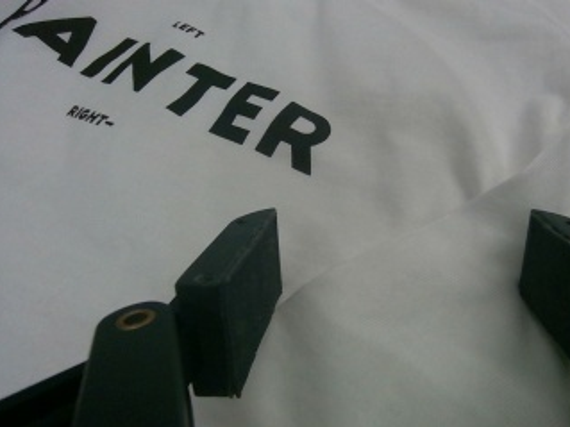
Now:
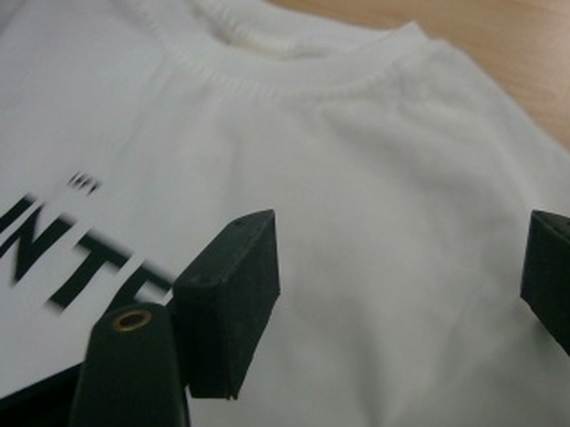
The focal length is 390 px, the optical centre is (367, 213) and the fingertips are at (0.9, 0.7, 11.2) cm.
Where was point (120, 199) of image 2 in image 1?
[222, 42]
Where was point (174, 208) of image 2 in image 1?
[270, 49]
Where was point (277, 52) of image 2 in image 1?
out of view
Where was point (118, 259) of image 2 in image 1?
[223, 84]
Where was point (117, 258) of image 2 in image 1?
[222, 82]
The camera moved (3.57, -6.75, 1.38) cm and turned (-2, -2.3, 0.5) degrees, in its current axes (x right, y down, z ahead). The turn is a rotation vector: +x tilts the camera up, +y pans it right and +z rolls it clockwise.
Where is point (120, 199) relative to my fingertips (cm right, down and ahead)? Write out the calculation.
In image 1: (222, 42)
Lens distortion: small
With the camera's turn undone = (222, 42) rotated by (2, 2.3, -0.5) degrees = (236, 29)
Disparity in y = 29 - 199 = -170 px
Pixels from centre = 29 - 213 = -184 px
Depth = (focal length * move down - pixels from centre * move ahead) / disparity = (390 * (-6.75) - (-184) * 1.38) / (-170) = (-2632.5 - (-253.92)) / (-170) = -2378.58 / (-170) = 14.0 cm
Right of the camera = (x - centre x) * depth / focal length = (120 - 367) * 14.0 / 390 = -8.9 cm
Down from the camera = (y - centre y) * depth / focal length = (199 - 213) * 14.0 / 390 = -0.5 cm
Offset = (right, down, depth) - fingertips = (-8.9, -0.5, 14.0) - (0.9, 0.7, 11.2) = (-9.8, -1.2, 2.8) cm
Between the fingers? no
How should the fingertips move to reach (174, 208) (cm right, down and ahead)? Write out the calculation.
In image 1: (270, 49)
Lens distortion: small
With the camera's turn undone = (270, 49) rotated by (2, 2.3, -0.5) degrees = (284, 35)
Disparity in y = 35 - 208 = -173 px
Pixels from centre = 35 - 213 = -178 px
Depth = (focal length * move down - pixels from centre * move ahead) / disparity = (390 * (-6.75) - (-178) * 1.38) / (-173) = (-2632.5 - (-245.64)) / (-173) = -2386.86 / (-173) = 13.8 cm
Right of the camera = (x - centre x) * depth / focal length = (174 - 367) * 13.8 / 390 = -6.8 cm
Down from the camera = (y - centre y) * depth / focal length = (208 - 213) * 13.8 / 390 = -0.2 cm
Offset = (right, down, depth) - fingertips = (-6.8, -0.2, 13.8) - (0.9, 0.7, 11.2) = (-7.7, -0.9, 2.6) cm
Between the fingers? no
